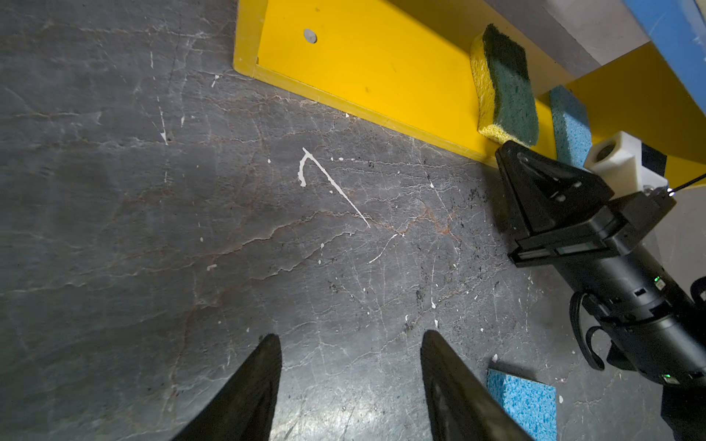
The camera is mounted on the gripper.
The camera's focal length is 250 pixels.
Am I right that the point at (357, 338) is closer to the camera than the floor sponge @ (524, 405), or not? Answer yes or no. yes
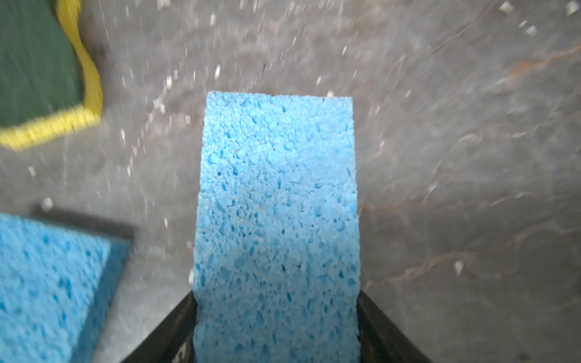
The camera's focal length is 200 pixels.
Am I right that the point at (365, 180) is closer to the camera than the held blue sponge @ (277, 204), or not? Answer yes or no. no
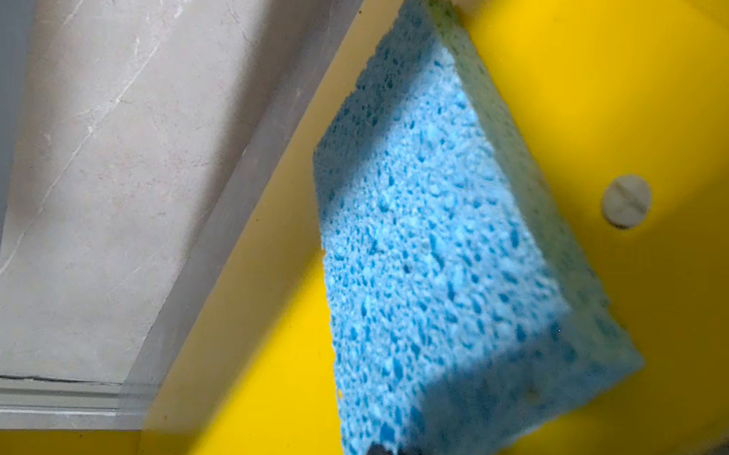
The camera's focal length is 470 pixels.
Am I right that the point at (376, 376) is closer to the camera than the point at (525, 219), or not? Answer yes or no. no
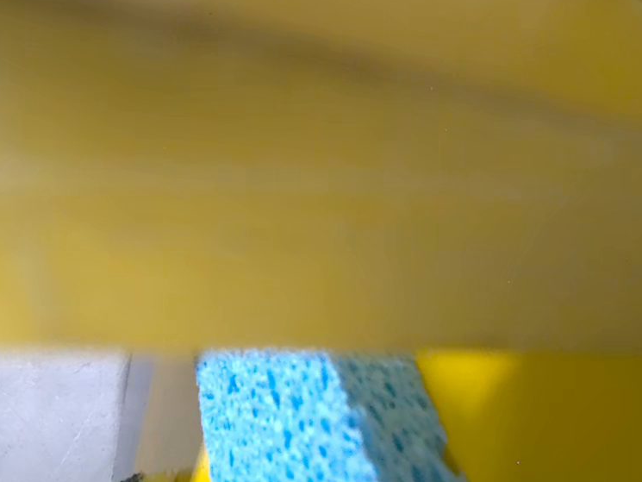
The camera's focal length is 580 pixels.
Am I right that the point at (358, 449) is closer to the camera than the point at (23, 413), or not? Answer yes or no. yes
